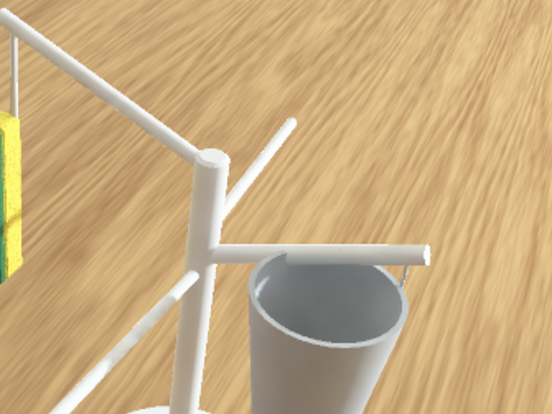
1. How far is the cup at (x=315, y=375) to the surface at (x=430, y=353)? Answer in cm.
34.1
2. How much farther than the surface at (x=280, y=317) is the surface at (x=45, y=18) from the camera? Answer in cm.
69.0
3. Estimate how far the surface at (x=239, y=352) lies from the surface at (x=368, y=312) in the physical scene. Answer in cm.
26.0
4. Who's closer to the camera, the surface at (x=159, y=281) or the cup at (x=315, y=375)?
cup at (x=315, y=375)
5. Which one is farther, camera-wise: the surface at (x=239, y=352) or the surface at (x=368, y=312)?
surface at (x=239, y=352)
6. If I'm looking through this camera, how far away is the surface at (x=401, y=226)? Answer in cm.
93.7
